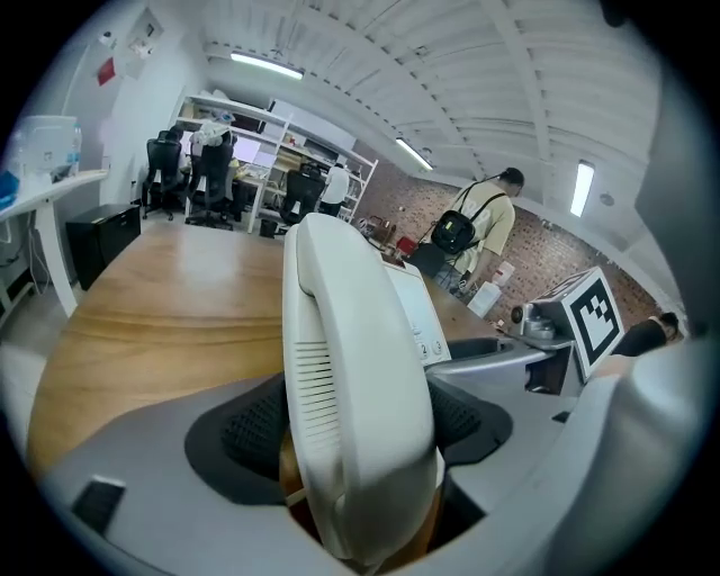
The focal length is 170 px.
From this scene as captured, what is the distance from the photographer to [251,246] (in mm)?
332

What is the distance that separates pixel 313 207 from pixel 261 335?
223.2 centimetres

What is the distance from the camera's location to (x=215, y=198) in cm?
132.8

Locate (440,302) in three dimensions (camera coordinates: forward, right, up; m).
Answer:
(0.583, 0.299, -0.065)

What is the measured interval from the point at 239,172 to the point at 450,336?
2411mm

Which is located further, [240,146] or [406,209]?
[406,209]

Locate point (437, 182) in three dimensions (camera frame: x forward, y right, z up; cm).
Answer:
(360.8, 193.7, 251.6)

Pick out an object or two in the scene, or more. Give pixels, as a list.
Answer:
- handset (349,336)

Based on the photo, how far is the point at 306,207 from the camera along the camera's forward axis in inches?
79.76

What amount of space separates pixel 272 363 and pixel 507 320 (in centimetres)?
349.9

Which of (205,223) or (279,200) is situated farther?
(279,200)

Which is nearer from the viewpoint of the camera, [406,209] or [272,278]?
[272,278]

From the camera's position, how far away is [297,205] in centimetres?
197.8

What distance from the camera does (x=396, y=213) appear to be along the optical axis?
4422 mm

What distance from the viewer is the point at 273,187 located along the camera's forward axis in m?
2.585

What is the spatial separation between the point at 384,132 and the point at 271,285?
427.3 centimetres

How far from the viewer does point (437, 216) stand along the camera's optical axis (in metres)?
3.616

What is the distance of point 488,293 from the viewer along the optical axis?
2.329 m
